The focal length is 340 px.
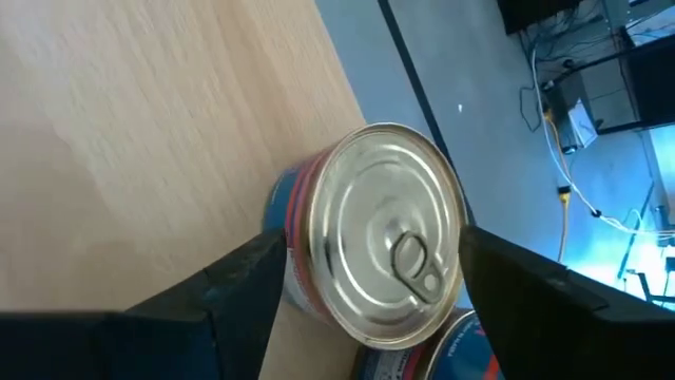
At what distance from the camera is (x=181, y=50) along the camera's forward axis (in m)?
0.134

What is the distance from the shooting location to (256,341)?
0.081 m

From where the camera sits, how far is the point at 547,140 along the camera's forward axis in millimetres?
2166

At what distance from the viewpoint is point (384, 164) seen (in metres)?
0.139

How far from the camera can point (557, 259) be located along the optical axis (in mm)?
2030

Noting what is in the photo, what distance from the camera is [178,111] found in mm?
131

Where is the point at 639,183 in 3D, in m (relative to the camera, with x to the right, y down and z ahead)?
(2.734, -0.065, 3.052)

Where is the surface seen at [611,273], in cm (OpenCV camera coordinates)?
(200.5, 60.7, 247.0)

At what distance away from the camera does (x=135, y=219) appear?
4.67 inches

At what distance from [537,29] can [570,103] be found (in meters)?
0.533

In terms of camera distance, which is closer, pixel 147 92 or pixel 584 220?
pixel 147 92

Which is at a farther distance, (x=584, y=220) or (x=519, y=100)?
(x=584, y=220)

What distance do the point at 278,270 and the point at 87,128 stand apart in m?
0.082

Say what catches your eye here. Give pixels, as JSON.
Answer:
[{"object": "side wall", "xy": [290, 211]}]

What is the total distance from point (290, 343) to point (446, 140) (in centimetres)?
153.1

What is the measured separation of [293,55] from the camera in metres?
0.165

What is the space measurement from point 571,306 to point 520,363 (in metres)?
0.024

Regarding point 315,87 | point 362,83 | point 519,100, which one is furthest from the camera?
point 519,100
